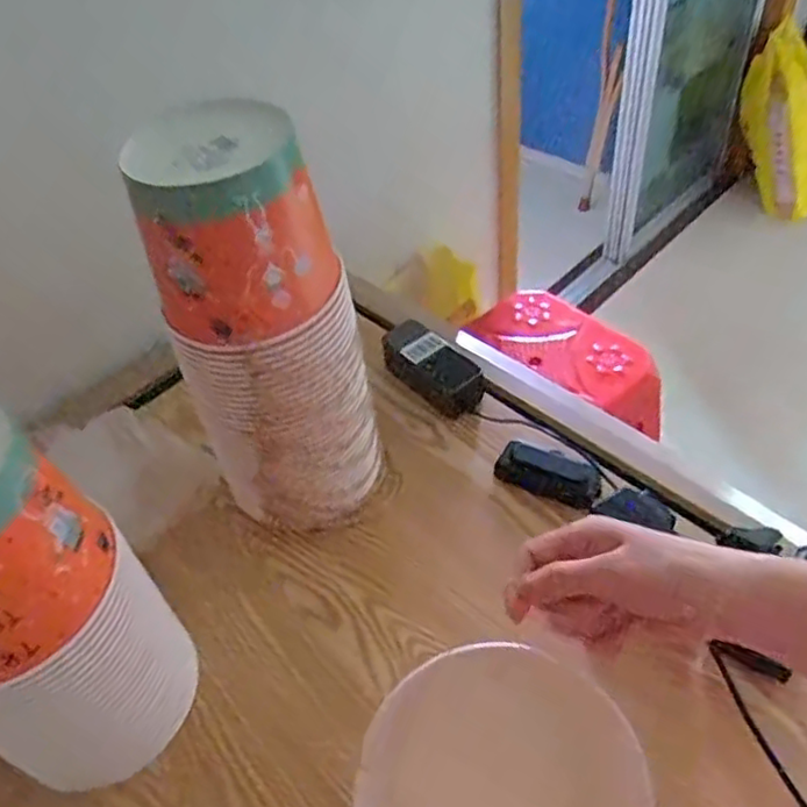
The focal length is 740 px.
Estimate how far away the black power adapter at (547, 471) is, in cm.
77.3
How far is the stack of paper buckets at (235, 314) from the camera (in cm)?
65.7
